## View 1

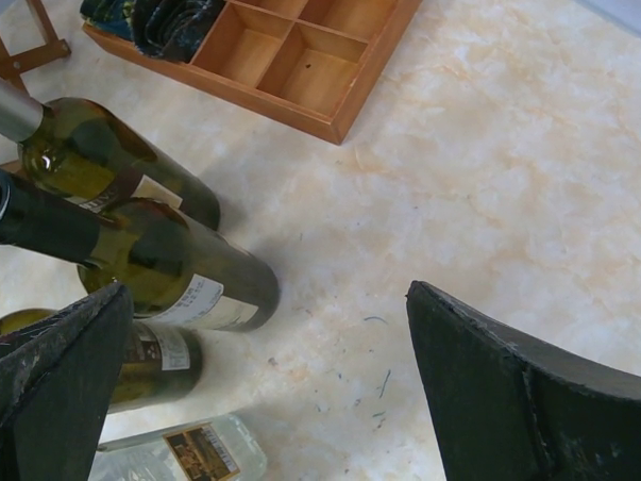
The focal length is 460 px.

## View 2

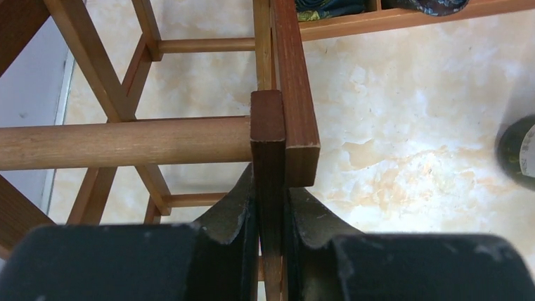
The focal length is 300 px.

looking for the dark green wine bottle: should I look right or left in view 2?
right
